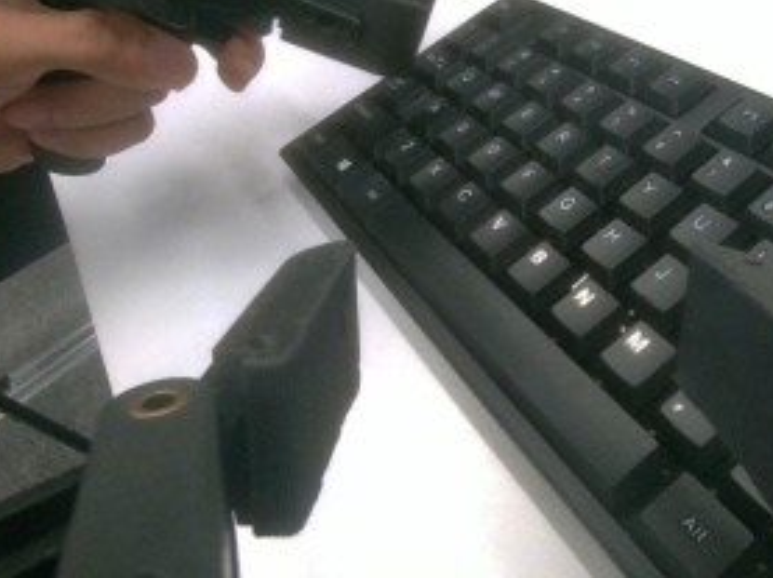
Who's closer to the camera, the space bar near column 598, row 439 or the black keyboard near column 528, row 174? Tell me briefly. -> The space bar.
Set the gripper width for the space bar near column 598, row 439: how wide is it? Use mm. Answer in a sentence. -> That'd be about 17 mm.
